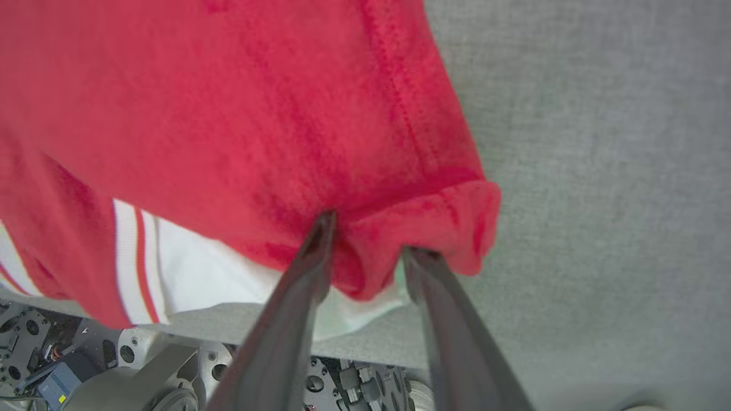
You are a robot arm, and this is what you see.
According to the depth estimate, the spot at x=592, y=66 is 0.09 meters from the camera.
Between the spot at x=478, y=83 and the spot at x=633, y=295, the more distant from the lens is the spot at x=633, y=295.
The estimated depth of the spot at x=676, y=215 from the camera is 0.11 meters.
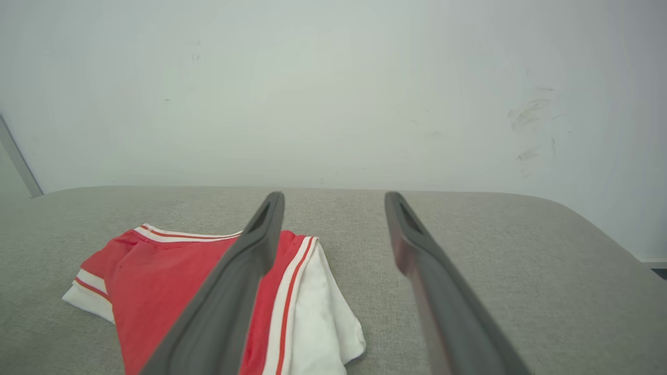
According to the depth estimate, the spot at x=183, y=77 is 0.59 meters from the camera.
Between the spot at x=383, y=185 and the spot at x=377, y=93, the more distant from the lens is the spot at x=383, y=185.
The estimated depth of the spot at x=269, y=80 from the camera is 0.57 meters.
